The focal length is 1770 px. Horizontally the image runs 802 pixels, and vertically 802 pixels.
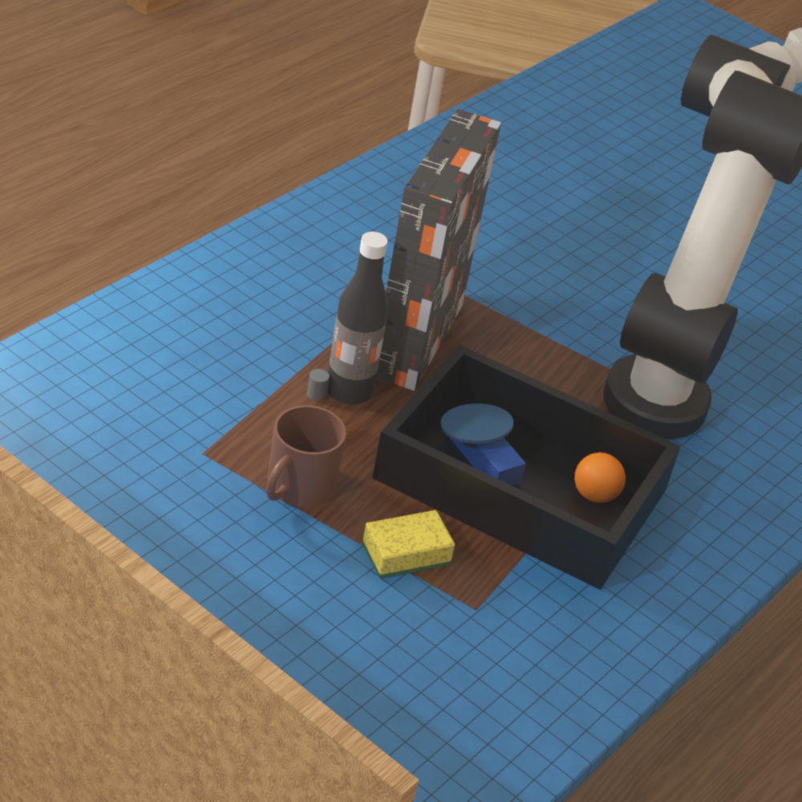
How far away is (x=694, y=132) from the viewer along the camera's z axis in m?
2.782

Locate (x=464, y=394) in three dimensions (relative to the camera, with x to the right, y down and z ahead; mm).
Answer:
(79, -8, 2202)

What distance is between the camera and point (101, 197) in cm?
352.3

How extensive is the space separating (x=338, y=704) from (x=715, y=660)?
1.157 m

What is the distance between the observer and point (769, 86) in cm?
207.9

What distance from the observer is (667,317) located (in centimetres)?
213.5

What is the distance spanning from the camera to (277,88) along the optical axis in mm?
3922

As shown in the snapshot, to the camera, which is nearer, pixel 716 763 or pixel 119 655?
pixel 119 655

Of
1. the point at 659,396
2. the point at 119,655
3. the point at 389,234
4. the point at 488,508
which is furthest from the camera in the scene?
the point at 389,234

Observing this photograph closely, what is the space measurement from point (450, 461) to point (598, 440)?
0.717 feet

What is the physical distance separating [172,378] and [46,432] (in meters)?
0.180

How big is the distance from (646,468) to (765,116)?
43.7 centimetres

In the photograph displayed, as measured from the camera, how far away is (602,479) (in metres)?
2.068

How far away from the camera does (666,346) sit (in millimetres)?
2141

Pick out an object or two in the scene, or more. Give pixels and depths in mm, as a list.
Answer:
- mug (305, 469): 1996 mm
- box (435, 245): 2072 mm

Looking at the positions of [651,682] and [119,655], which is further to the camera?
[651,682]

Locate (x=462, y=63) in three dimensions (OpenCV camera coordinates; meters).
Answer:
(0.112, -0.616, 3.229)

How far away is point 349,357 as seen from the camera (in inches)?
83.98
